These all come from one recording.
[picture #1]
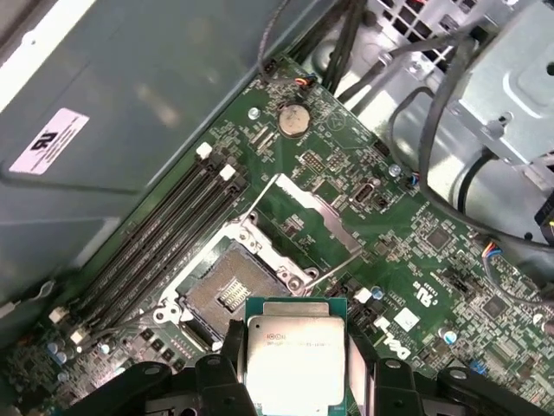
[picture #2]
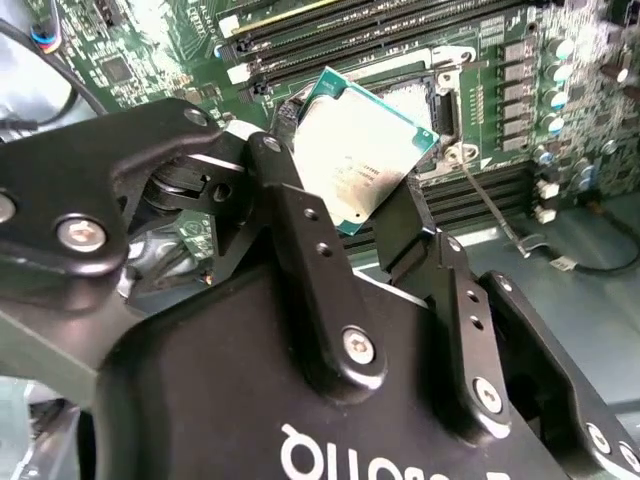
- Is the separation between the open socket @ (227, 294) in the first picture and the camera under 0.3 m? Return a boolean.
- true
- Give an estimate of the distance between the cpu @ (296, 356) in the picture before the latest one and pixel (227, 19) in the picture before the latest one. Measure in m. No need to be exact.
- 0.15 m
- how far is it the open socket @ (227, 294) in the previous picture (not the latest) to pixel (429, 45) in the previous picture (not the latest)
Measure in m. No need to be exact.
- 0.21 m
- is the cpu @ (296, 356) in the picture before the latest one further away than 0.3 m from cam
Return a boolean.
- false
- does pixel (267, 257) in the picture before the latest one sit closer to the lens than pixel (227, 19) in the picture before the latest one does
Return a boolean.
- false
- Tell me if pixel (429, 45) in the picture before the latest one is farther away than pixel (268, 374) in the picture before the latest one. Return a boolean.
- true
